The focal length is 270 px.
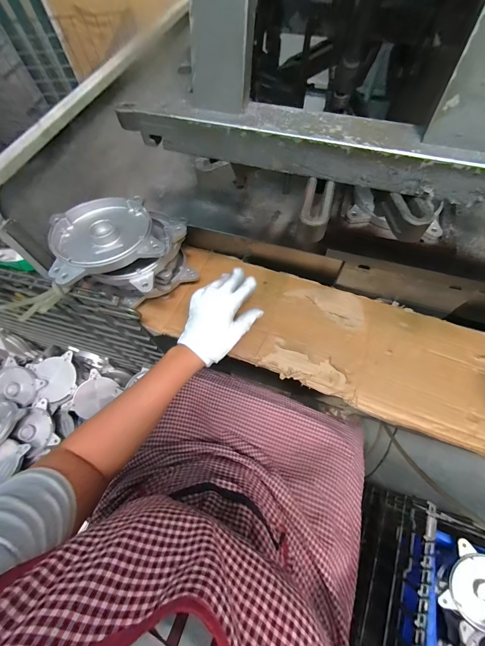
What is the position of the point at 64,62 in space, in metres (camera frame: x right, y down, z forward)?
(-0.944, -1.380, 1.455)

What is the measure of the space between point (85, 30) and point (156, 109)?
5.002 feet

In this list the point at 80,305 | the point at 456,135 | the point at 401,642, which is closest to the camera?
the point at 456,135

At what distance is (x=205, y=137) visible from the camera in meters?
0.309

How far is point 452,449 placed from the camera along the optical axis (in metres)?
1.043

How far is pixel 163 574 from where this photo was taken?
0.203 metres

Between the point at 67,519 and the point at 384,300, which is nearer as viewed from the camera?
the point at 67,519

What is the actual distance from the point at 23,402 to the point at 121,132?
80.1 cm

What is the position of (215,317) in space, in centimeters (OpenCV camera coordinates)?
(-4.1, -0.9, 42.8)

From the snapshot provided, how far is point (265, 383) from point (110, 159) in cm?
91.7

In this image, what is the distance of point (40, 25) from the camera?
1.362 m

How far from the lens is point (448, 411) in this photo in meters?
0.423

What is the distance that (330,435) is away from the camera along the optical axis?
0.584m

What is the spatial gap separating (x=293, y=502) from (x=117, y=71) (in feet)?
2.744

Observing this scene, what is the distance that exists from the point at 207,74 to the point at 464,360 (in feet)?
1.794

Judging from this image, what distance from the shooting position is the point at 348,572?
0.441 m

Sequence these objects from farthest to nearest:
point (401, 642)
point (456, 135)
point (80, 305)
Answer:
point (401, 642) > point (80, 305) > point (456, 135)

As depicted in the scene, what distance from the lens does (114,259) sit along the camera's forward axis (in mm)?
374

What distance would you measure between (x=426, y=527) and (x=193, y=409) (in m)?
0.602

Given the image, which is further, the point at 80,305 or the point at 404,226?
the point at 80,305

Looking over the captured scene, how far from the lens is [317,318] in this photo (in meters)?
0.505

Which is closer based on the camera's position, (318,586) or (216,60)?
(216,60)

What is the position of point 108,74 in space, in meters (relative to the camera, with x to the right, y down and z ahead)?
(-0.240, -0.444, 0.491)
